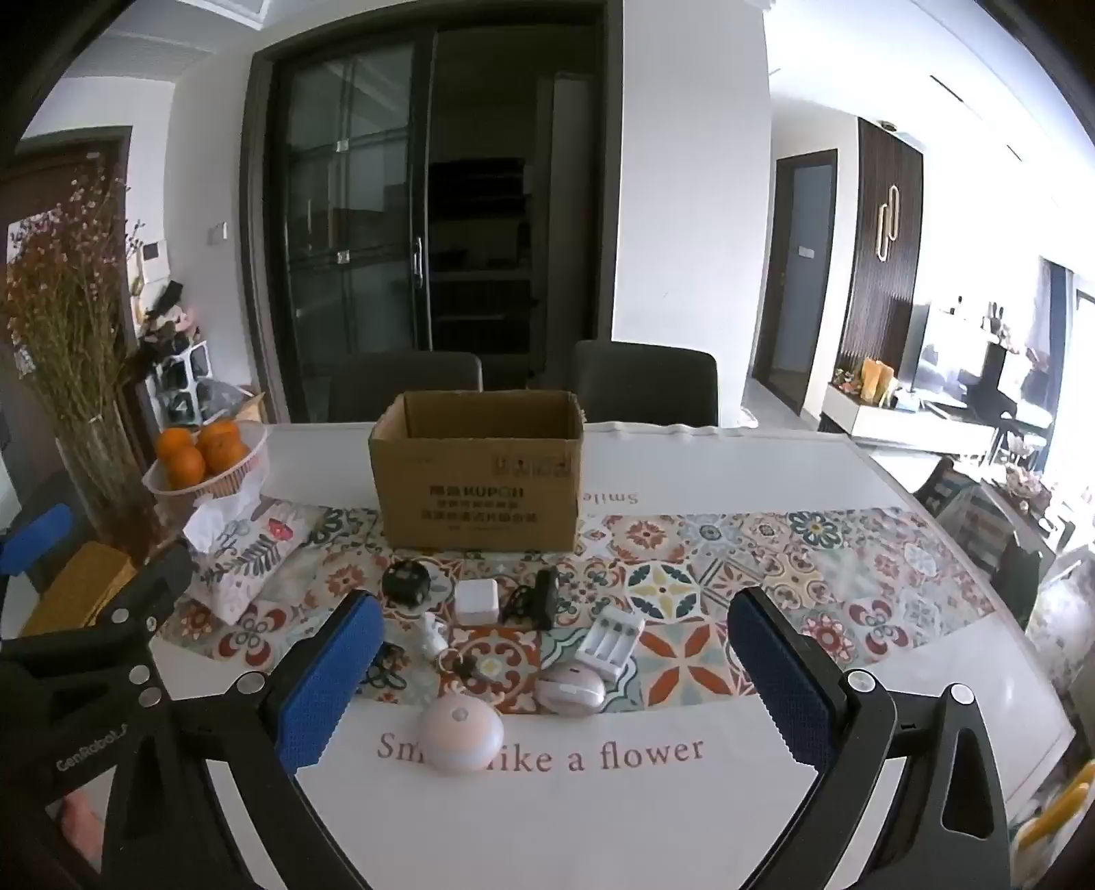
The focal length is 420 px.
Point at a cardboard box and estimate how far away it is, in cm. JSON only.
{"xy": [469, 471], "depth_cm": 43.6}
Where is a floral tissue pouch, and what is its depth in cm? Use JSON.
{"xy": [252, 545], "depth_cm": 40.5}
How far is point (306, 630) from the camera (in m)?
0.376
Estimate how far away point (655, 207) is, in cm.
128.9
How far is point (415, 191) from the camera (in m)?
1.310
